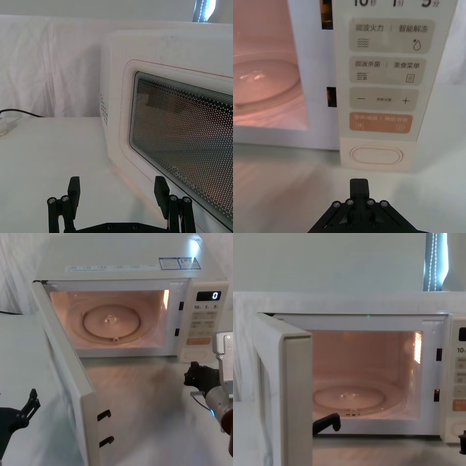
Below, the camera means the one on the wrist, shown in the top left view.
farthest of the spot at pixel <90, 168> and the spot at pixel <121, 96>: The spot at pixel <90, 168>
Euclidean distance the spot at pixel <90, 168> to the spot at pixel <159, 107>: 7.7 inches
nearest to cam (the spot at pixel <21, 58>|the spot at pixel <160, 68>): The spot at pixel <160, 68>
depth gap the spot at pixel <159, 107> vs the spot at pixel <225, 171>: 2.7 inches
